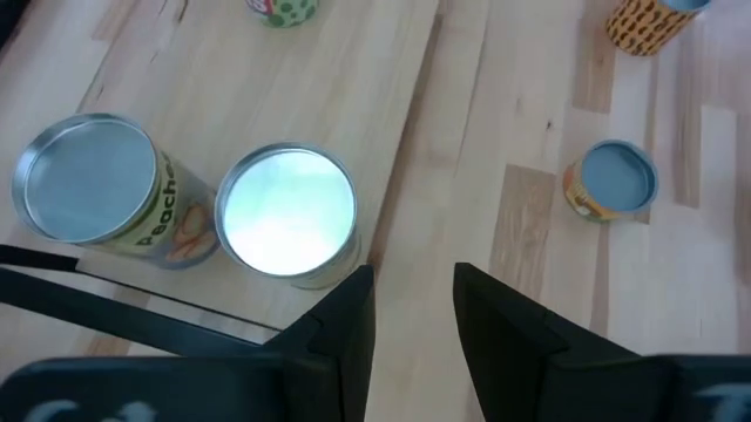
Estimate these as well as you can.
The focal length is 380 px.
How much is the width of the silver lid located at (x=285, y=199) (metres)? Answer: 0.066 metres wide.
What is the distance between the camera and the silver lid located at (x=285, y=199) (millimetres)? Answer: Its depth is about 185 millimetres.
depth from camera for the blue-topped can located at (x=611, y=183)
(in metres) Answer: It's roughly 0.315 metres from the lens.
